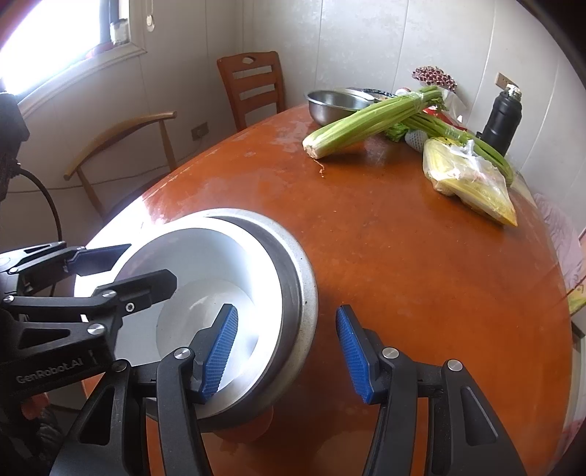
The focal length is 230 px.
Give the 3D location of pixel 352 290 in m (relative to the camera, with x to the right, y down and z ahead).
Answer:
(0.060, 0.038, 0.206)

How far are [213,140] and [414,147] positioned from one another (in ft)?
3.65

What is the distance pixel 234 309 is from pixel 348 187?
250 millimetres

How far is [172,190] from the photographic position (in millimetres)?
289

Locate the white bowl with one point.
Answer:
[205, 256]

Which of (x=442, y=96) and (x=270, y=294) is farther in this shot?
(x=442, y=96)

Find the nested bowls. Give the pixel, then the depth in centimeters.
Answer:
(293, 293), 10.9 centimeters

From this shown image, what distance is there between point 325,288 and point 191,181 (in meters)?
0.25

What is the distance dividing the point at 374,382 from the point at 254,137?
430mm

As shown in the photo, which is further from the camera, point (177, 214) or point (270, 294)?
point (177, 214)

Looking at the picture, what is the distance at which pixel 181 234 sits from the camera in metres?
0.12

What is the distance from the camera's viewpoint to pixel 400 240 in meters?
0.25

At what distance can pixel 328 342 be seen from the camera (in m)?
0.17

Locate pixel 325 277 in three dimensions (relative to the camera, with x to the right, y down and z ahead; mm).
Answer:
(34, 26, 214)

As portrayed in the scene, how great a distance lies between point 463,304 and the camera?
0.20 metres

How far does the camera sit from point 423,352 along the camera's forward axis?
16.6cm

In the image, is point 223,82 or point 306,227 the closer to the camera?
point 306,227

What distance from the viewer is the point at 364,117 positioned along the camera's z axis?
0.31 metres

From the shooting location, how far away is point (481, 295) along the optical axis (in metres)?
0.20
